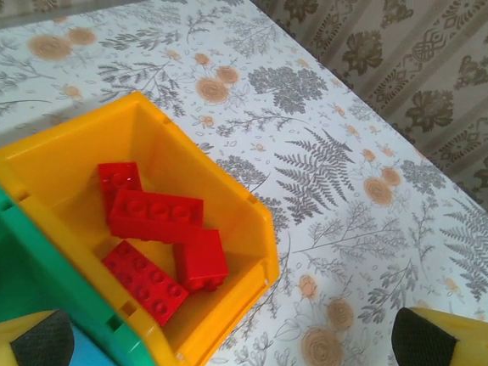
Query: If the fingertips moved straight toward the orange bin near column 46, row 170 and could travel 30 centimetres, would they fall short of it? True or false?
Result: false
Query: Straight-line from the fingertips, is the green container near column 32, row 284 at most 10 centimetres away? True or false?
Result: false
